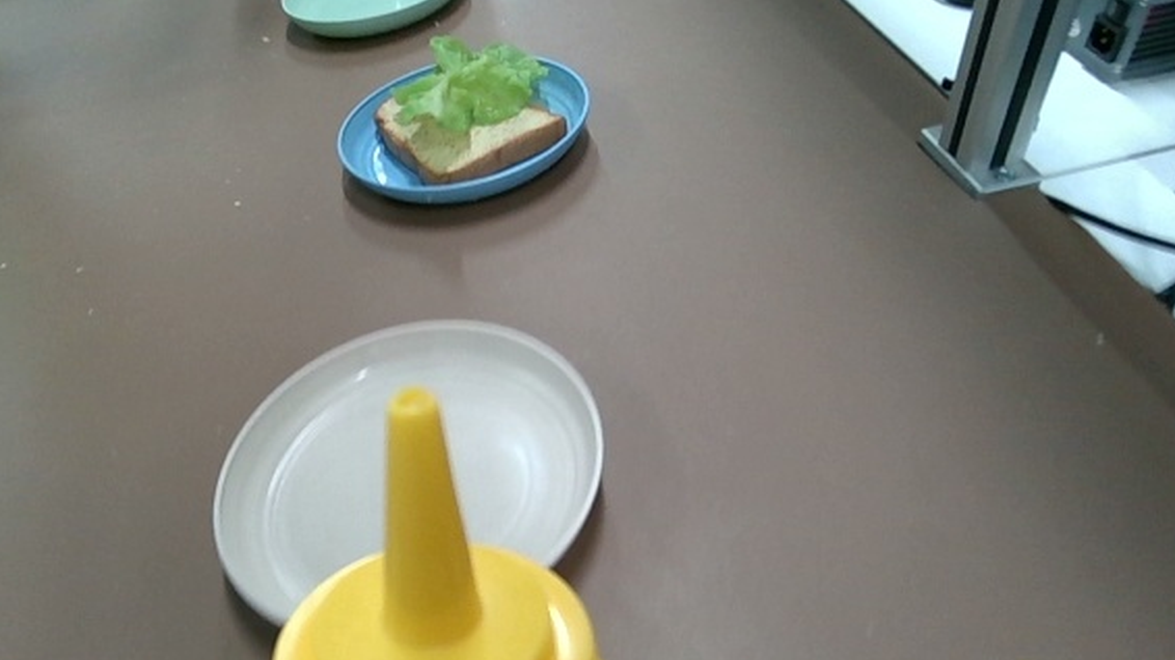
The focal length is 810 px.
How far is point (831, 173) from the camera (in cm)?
54.5
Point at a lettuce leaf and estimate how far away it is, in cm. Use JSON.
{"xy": [472, 86], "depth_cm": 61.3}
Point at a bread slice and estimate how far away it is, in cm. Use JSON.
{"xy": [441, 156], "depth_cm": 59.2}
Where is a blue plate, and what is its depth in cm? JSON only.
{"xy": [561, 90], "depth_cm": 63.3}
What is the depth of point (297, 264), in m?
0.57
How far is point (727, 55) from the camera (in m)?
0.67
